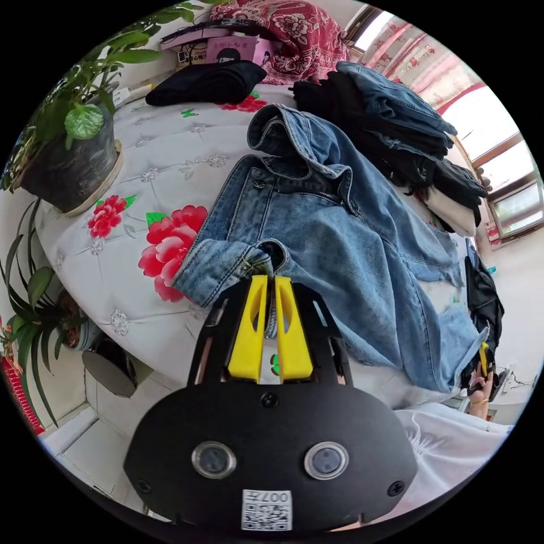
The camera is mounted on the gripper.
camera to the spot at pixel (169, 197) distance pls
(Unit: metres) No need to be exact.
About 0.17 meters from the camera.
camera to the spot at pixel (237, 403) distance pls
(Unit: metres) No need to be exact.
About 0.04 meters from the camera.
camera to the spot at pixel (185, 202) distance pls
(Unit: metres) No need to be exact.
About 0.18 meters from the camera.
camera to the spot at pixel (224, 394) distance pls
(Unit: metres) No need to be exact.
About 0.05 meters from the camera.
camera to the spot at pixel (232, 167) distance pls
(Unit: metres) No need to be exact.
About 0.20 meters from the camera.
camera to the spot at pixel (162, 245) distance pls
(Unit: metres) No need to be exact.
About 0.16 meters from the camera.
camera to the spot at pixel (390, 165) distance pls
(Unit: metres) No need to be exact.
Approximately 0.26 meters.
